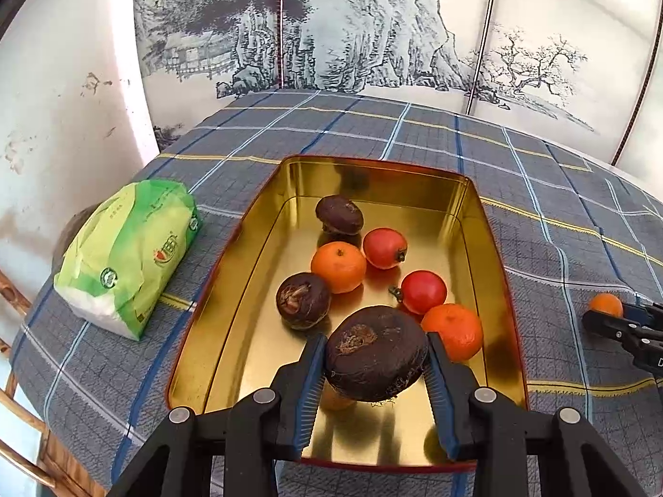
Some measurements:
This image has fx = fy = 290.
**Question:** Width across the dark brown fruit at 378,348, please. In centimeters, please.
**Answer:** about 3.9 cm

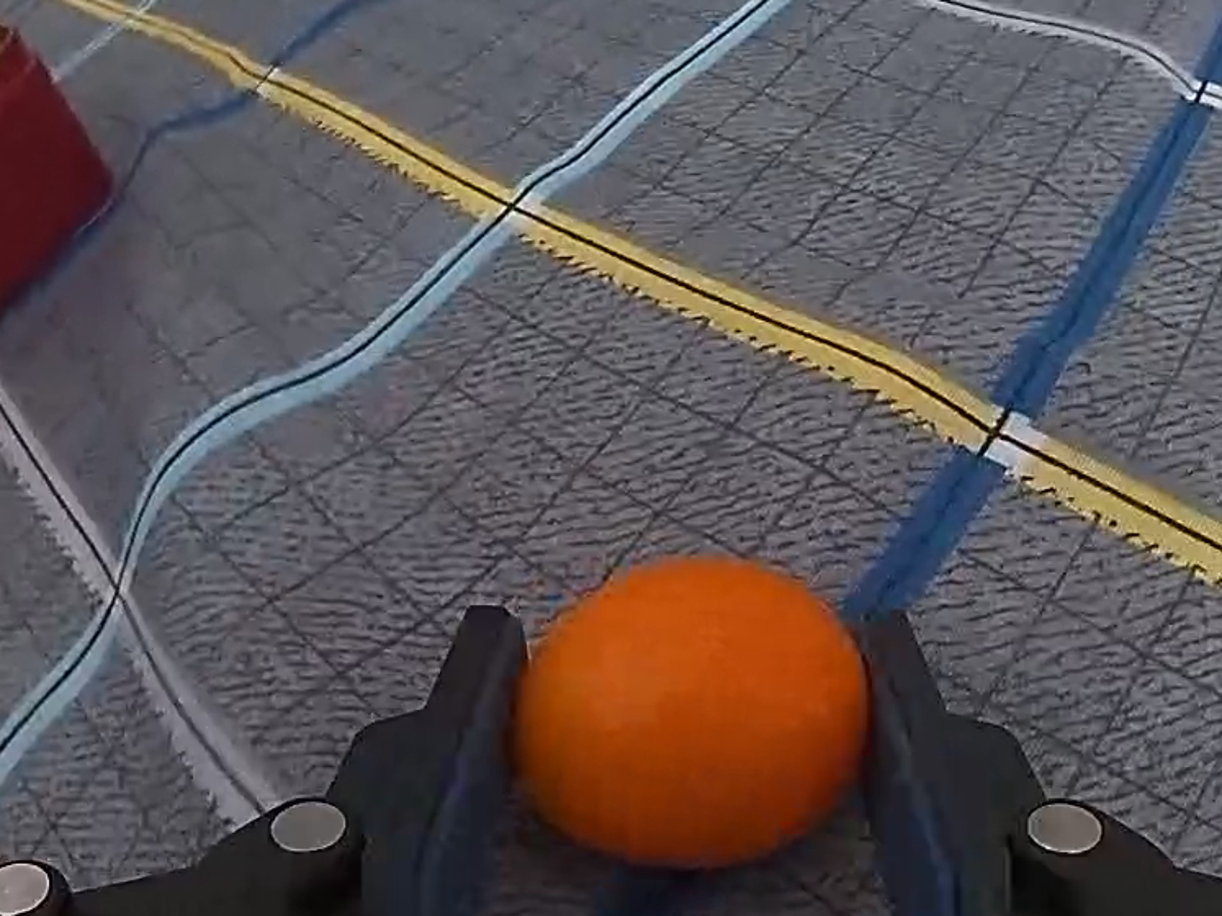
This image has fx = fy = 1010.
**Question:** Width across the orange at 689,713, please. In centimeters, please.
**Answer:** about 3.8 cm

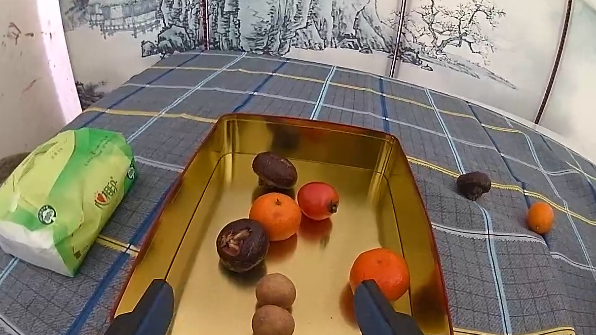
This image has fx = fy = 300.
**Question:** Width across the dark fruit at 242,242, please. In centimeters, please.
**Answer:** about 3.5 cm

